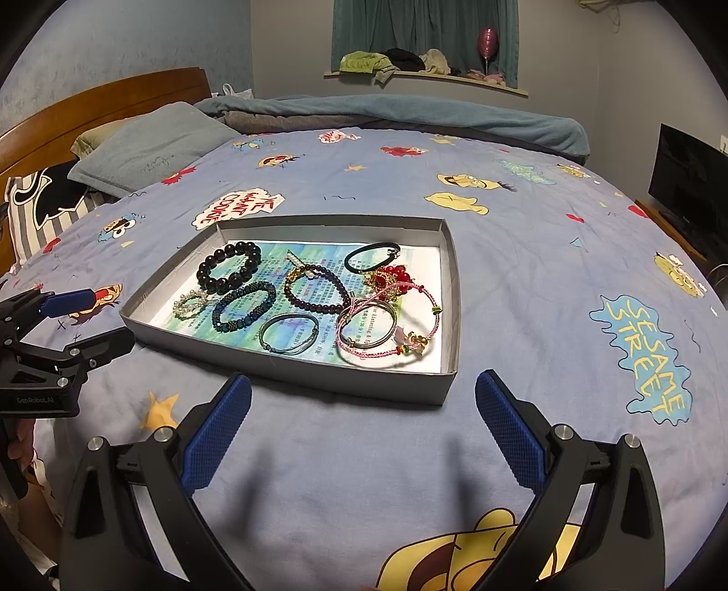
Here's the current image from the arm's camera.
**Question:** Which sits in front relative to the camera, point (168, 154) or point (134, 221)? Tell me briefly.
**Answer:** Point (168, 154) and point (134, 221) differ in depth, and the closer of them is point (134, 221).

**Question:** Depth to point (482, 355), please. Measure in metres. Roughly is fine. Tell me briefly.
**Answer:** Relative to the camera, point (482, 355) sits at a depth of 0.18 metres.

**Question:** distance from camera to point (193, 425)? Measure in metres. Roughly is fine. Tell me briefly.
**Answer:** The estimated depth of point (193, 425) from the camera is 0.07 metres.

